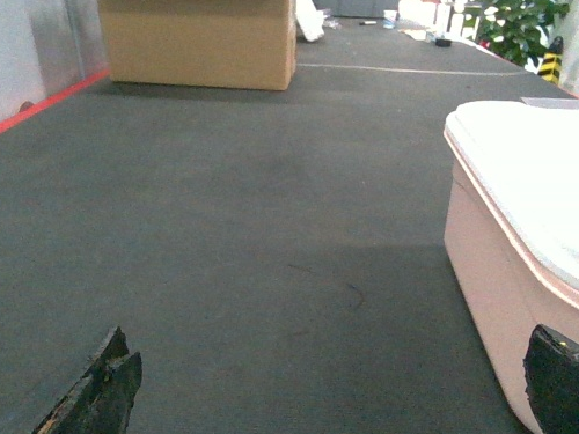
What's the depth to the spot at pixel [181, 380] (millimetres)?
360

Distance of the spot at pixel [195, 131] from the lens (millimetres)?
894

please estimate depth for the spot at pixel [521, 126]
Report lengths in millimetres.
421

